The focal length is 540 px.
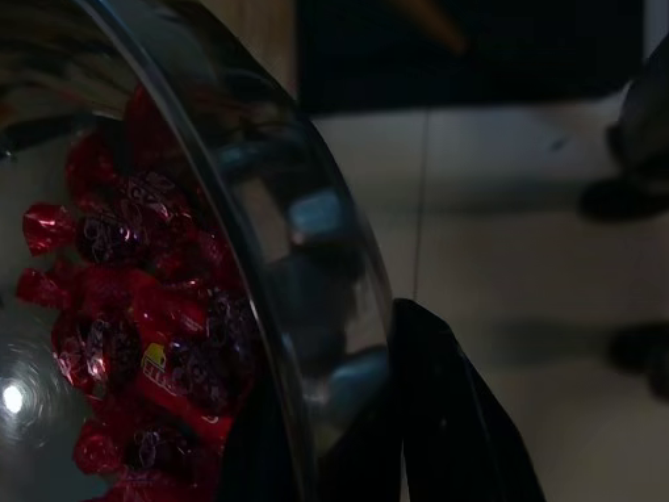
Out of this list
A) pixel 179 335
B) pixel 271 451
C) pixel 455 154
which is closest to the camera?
pixel 271 451

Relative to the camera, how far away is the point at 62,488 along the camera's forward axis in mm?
176

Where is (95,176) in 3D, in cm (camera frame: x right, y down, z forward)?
(-6.8, -2.1, 15.1)

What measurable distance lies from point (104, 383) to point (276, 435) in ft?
0.353

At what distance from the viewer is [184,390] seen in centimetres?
13.3

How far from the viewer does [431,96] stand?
894 mm

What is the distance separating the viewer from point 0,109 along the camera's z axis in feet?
0.503

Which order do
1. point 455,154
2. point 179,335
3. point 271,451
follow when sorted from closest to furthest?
point 271,451
point 179,335
point 455,154

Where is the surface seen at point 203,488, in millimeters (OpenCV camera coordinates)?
(-36, 65, 144)

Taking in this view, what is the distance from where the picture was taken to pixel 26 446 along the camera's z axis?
18.1cm

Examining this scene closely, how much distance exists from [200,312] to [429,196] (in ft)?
2.562

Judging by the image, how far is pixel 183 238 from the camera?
0.139m

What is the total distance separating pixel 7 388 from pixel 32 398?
0.010 m

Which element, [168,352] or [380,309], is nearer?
[380,309]

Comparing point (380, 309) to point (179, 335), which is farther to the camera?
point (179, 335)

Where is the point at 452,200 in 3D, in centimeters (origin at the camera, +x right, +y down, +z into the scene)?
(19.3, -8.2, 88.0)

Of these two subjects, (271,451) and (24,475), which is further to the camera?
(24,475)

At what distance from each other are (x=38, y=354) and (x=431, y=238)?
753 millimetres

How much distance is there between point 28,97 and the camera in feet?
0.488

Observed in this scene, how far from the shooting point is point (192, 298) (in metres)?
0.139

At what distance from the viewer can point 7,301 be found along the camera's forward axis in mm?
176

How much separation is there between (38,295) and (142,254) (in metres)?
0.047
